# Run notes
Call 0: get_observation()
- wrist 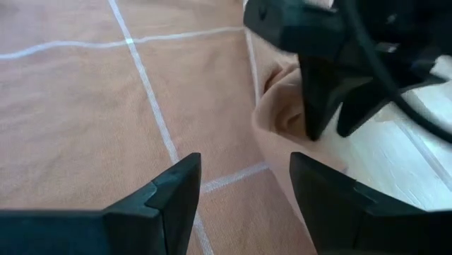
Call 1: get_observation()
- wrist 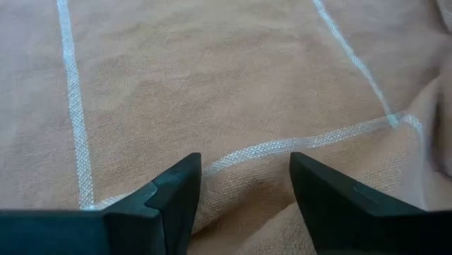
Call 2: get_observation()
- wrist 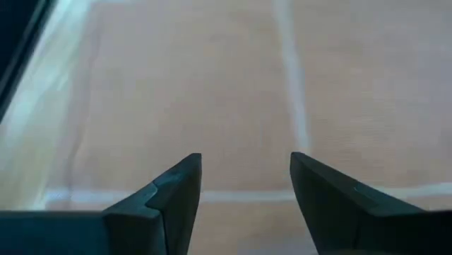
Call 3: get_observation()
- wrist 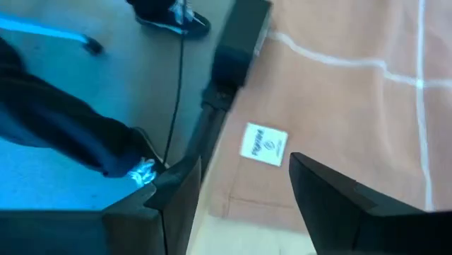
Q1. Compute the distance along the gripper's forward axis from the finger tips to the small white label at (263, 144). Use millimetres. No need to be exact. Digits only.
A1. 60

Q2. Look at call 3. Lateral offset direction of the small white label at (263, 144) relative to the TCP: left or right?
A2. right

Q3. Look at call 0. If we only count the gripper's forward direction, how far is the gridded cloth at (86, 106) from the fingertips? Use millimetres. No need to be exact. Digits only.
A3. 83

